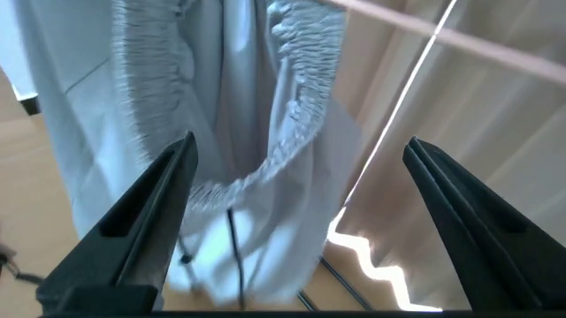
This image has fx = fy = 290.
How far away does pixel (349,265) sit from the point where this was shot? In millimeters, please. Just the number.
1049
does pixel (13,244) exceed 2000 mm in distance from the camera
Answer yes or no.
No
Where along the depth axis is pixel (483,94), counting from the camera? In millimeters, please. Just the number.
577
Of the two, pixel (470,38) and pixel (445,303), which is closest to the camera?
pixel (470,38)
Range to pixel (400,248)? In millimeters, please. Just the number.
964
